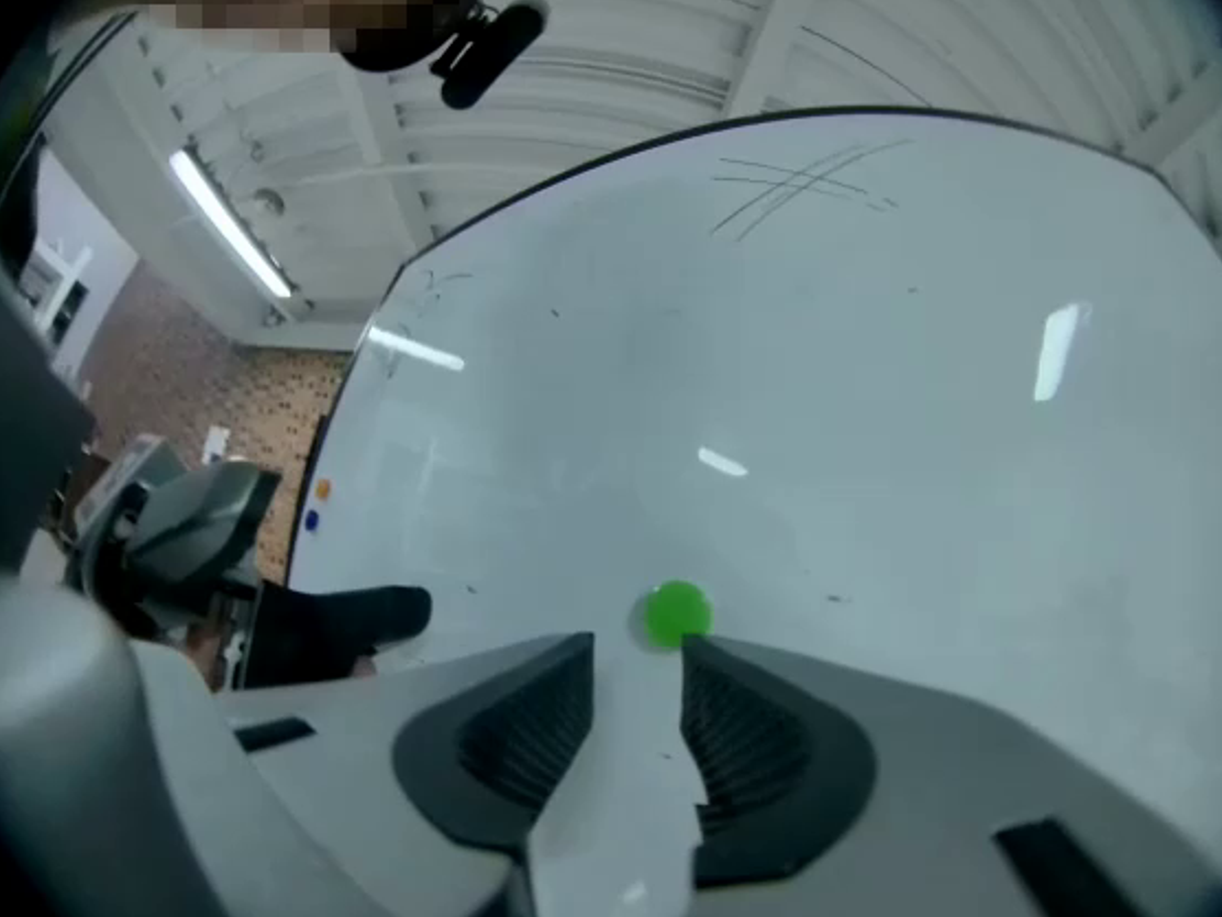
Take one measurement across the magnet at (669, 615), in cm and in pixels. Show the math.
Physical span ≈ 3.1 cm
Edge pixels: (645, 628), (704, 598)
Span in the image = sqrt((704 - 645)^2 + (628 - 598)^2) = 66 px
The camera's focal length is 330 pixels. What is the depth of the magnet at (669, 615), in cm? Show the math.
Depth = focal length * physical span / span in the image = 330 * 3.1 / 66 = 15.5 cm
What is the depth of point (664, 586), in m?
0.153
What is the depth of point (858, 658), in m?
0.117
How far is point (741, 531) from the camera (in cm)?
15.2
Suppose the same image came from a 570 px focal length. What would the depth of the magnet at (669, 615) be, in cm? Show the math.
Depth = focal length * physical span / span in the image = 570 * 3.1 / 66 = 26.8 cm
